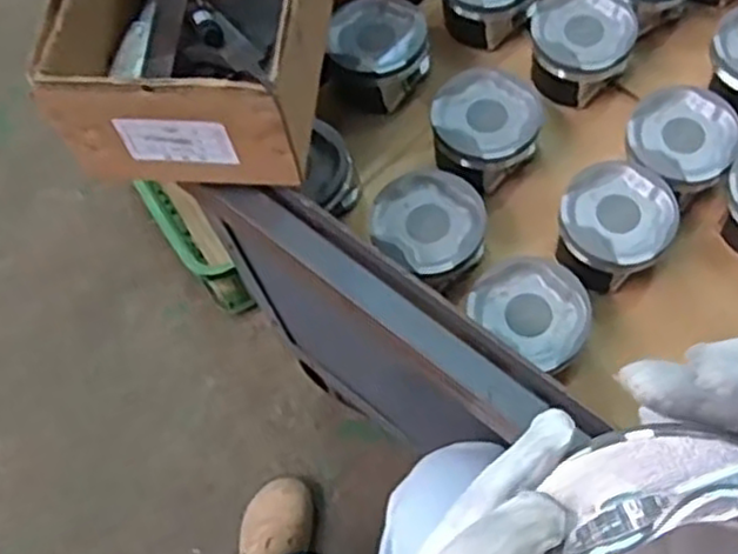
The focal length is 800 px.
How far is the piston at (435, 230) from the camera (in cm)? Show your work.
Edges: (383, 187), (480, 260)
Real size ≈ 9.9 cm
Size in pixels = sqrt((480 - 383)^2 + (260 - 187)^2) = 121 px
Distance from the camera = focal length * real size / size in pixels = 800 * 9.9 / 121 = 65.5 cm
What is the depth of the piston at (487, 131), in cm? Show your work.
Edges: (514, 76), (454, 173)
Real size ≈ 9.8 cm
Size in pixels = sqrt((514 - 454)^2 + (173 - 76)^2) = 114 px
Distance from the camera = focal length * real size / size in pixels = 800 * 9.8 / 114 = 68.8 cm
